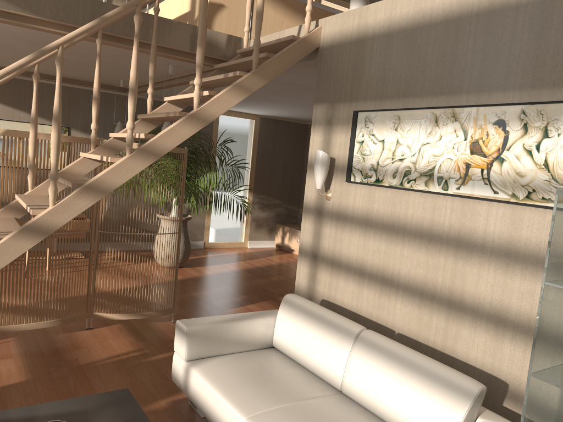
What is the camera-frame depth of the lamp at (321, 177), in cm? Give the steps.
Edges: (322, 151), (325, 198)
True size across the line of sight ≈ 34.0 cm
Size in pixels = √((325 − 322)² + (198 − 151)²) = 47 px
Focal length ≈ 490 px
Depth = focal length × true size / size in pixels = 490 × 34.0 / 47 = 354.5 cm
